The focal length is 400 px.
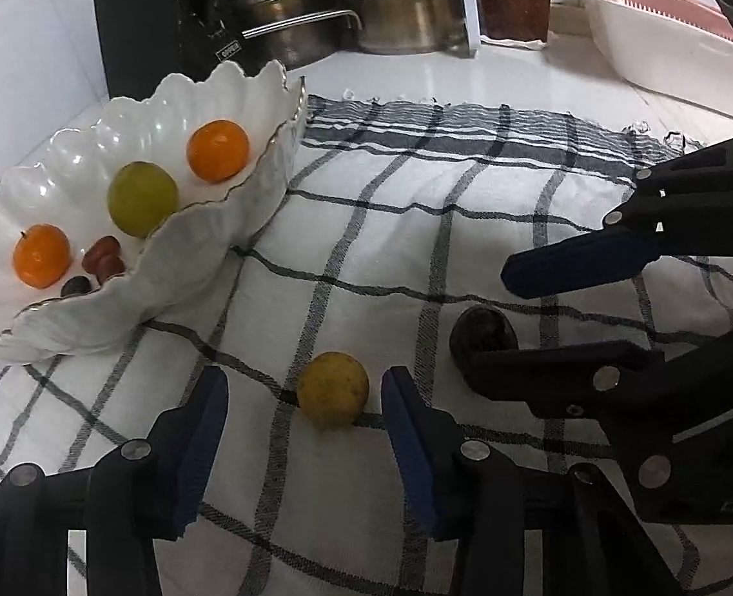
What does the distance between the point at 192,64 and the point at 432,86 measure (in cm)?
21.9

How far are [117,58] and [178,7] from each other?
3.81 inches

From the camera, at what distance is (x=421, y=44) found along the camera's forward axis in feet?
1.30

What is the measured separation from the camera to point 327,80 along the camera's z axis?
0.38 metres

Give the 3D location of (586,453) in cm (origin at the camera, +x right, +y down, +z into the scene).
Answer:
(8.1, 5.6, 11.9)

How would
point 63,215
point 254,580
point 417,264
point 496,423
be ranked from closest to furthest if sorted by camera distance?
point 254,580
point 496,423
point 417,264
point 63,215

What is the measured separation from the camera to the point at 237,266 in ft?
0.66

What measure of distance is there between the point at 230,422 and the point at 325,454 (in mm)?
41

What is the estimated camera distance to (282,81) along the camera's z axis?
22.2cm

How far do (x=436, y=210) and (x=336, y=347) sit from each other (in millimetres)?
97

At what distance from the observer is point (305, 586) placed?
0.10 metres

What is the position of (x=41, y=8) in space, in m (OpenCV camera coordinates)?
(-0.326, -0.305, 0.221)

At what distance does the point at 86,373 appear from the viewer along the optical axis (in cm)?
16.6

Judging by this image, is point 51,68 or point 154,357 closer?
point 154,357

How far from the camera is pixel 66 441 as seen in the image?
0.14 m

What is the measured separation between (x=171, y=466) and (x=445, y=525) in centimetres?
5.6

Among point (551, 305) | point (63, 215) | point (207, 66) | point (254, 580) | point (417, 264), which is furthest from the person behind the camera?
point (207, 66)

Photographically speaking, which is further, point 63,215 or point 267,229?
point 63,215

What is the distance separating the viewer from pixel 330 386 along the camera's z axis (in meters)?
0.13

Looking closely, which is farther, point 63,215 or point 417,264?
point 63,215

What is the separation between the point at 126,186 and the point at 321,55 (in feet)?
1.16

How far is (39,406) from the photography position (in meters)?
0.15

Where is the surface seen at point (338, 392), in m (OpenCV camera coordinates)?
(-0.009, 0.032, 0.131)
